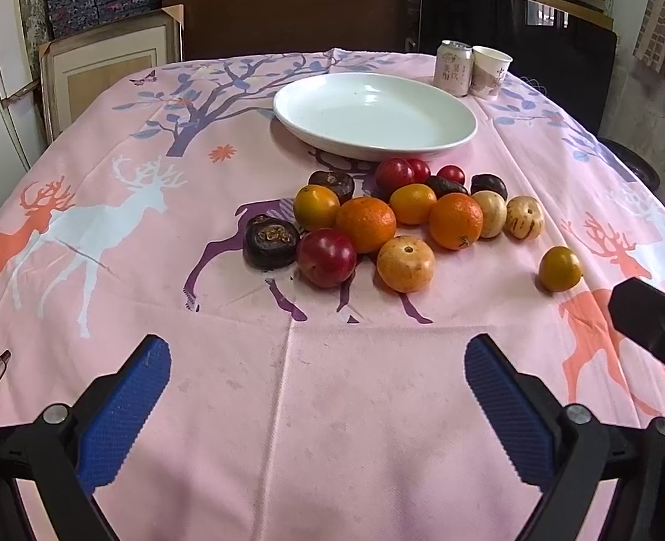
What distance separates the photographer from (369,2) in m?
1.01

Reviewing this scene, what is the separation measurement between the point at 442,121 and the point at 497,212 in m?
0.21

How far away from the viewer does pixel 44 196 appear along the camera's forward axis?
0.993 ft

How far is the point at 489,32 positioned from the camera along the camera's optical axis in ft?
3.34

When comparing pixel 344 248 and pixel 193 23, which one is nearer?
pixel 344 248

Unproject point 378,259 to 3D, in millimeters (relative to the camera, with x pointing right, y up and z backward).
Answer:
(33, 7, -254)

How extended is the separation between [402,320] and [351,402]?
70 millimetres

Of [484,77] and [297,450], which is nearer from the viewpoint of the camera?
[297,450]

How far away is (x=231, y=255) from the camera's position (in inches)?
10.85

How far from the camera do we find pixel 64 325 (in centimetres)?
20.7

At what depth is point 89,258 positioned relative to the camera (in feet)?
0.83

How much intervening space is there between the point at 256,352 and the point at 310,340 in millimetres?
35

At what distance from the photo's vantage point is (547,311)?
0.803 feet

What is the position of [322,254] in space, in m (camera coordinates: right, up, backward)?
(-0.006, 0.010, -0.238)

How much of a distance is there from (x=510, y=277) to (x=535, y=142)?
281 millimetres

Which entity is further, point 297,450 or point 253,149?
point 253,149

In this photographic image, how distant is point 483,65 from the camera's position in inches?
19.47
